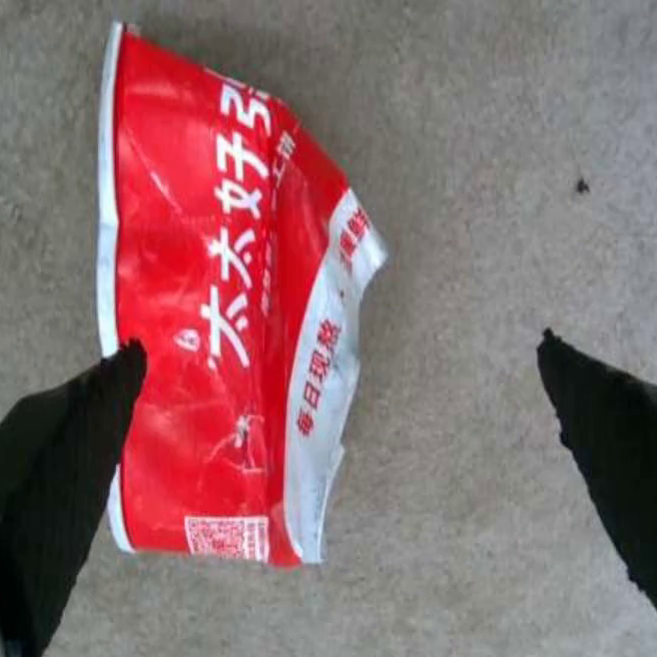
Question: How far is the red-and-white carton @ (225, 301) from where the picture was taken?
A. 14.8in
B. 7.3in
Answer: B

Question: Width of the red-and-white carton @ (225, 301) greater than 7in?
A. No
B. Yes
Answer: A

